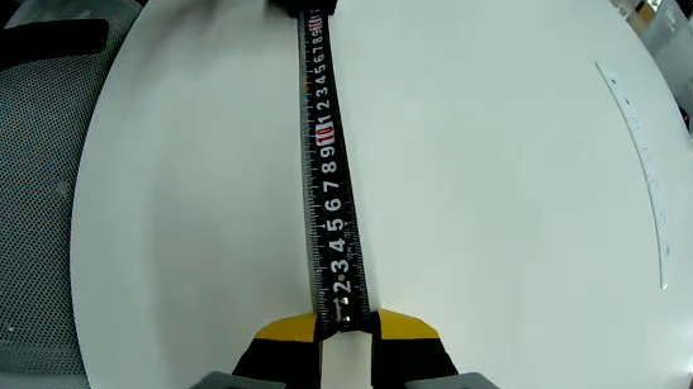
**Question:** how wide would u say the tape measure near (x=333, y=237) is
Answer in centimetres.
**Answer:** 2.2 cm

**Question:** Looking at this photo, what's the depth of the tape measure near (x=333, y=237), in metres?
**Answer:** 0.119 m

